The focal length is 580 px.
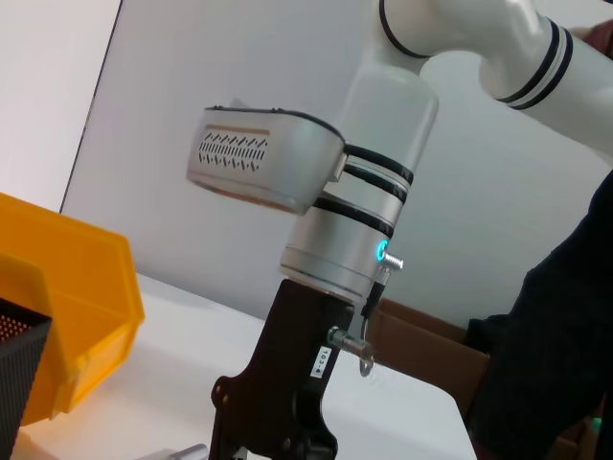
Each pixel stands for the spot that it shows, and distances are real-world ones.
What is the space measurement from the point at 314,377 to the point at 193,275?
53.1 centimetres

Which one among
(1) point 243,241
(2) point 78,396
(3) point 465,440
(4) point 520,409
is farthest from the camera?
(4) point 520,409

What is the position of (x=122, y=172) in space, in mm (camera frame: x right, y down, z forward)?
(-248, -83, 816)

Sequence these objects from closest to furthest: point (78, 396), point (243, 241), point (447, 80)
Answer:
point (78, 396)
point (243, 241)
point (447, 80)

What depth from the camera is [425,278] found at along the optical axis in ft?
8.356

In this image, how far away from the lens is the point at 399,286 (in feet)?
8.390

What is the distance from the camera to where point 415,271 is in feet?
8.351

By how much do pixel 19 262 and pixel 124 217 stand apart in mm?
486

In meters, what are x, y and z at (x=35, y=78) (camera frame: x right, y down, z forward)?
(-0.300, -0.176, 0.669)

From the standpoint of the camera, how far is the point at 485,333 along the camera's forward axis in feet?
8.104

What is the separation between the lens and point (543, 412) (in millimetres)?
1068

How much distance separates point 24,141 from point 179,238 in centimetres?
23.3

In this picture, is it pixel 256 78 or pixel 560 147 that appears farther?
pixel 560 147

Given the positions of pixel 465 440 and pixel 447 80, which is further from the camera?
pixel 447 80

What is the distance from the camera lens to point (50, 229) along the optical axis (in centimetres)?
47.5

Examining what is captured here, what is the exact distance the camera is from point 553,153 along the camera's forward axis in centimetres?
242.8

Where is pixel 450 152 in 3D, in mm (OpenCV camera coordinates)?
(630, -335, 2453)

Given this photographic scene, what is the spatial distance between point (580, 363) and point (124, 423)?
865 mm

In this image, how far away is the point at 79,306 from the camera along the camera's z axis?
18.74 inches

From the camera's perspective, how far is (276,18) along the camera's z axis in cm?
77.8

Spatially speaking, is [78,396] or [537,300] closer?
[78,396]

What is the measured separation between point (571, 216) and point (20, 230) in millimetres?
2416

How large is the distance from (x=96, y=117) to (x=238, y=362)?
416 millimetres
